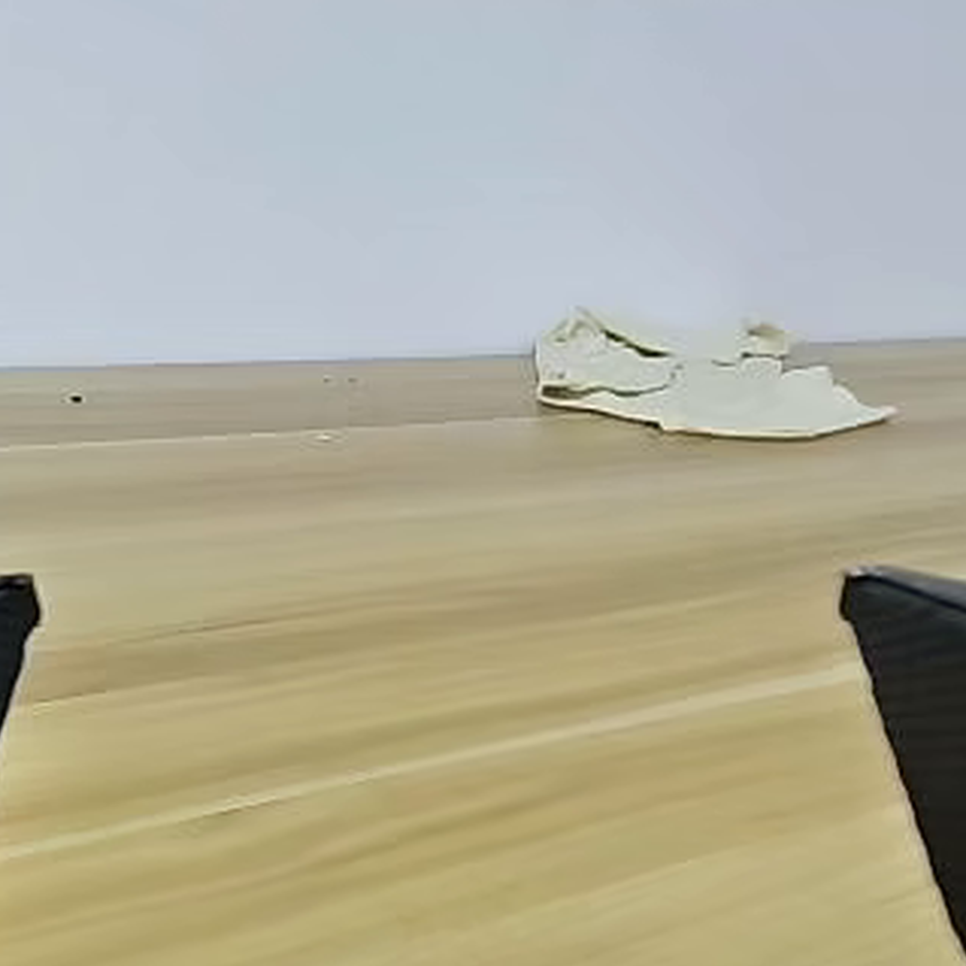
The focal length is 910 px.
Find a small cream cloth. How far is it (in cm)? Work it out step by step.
Pixel: (722, 383)
Opposite edges: (536, 363), (847, 389)
Apparent span = √((847 − 536)² + (389 − 363)²) = 312 px
Physical span ≈ 21.5 cm
Distance = focal length × physical span ÷ apparent span = 910 × 21.5 ÷ 312 = 62.7 cm
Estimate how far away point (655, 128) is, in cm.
66.4
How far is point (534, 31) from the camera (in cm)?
61.0
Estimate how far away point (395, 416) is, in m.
0.552
